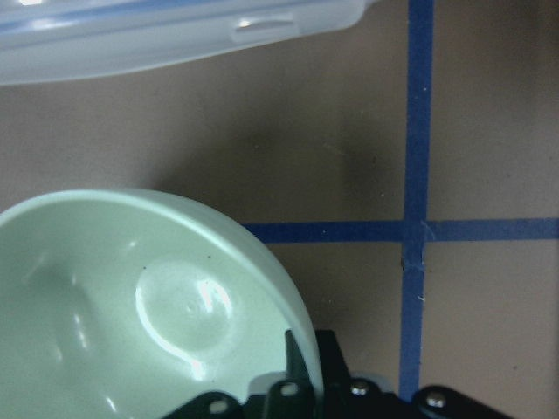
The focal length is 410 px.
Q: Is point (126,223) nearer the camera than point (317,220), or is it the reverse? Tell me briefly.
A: Between point (126,223) and point (317,220), the lens is nearest to point (126,223).
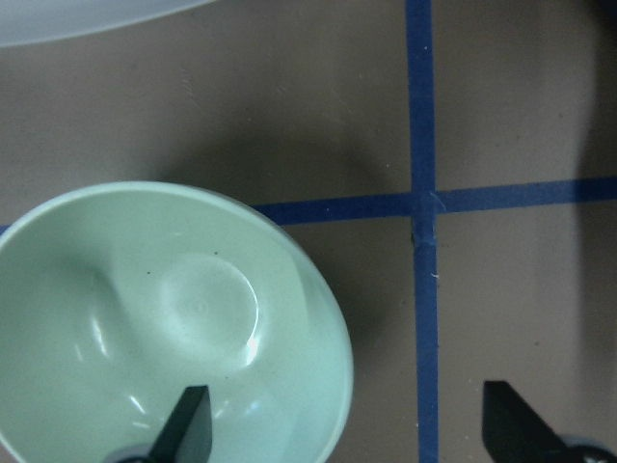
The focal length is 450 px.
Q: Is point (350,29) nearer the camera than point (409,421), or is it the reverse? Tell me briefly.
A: Between point (350,29) and point (409,421), the lens is nearest to point (350,29).
